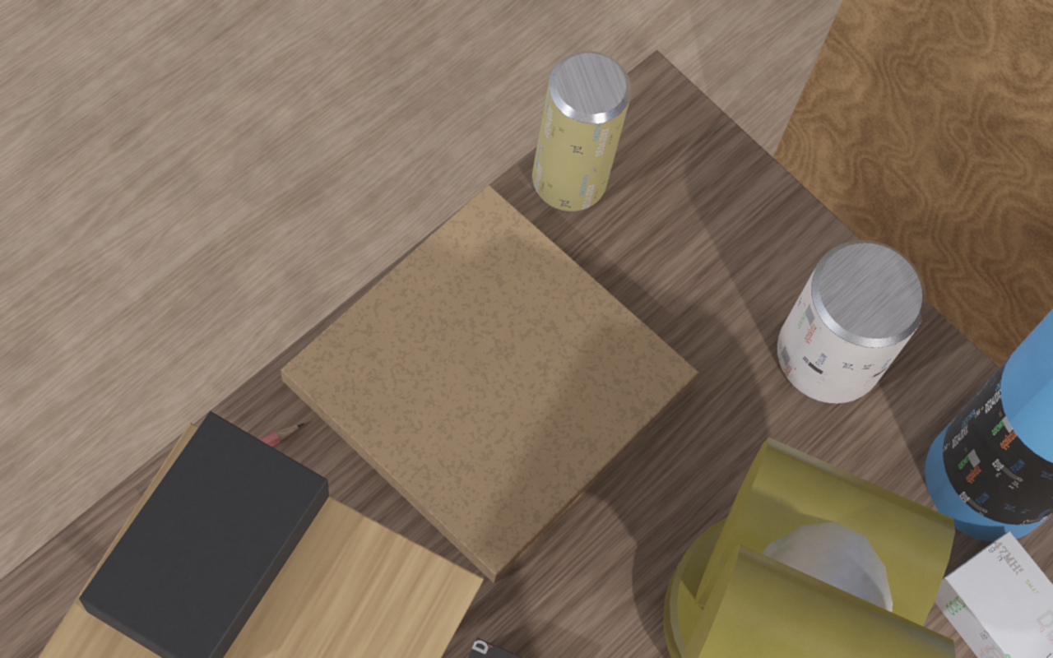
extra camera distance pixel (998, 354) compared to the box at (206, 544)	0.98m
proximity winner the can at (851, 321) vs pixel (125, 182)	the can at (851, 321)
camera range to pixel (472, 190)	2.10m
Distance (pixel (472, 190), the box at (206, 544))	1.27m
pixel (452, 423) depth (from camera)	1.15m
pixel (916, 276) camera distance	1.12m
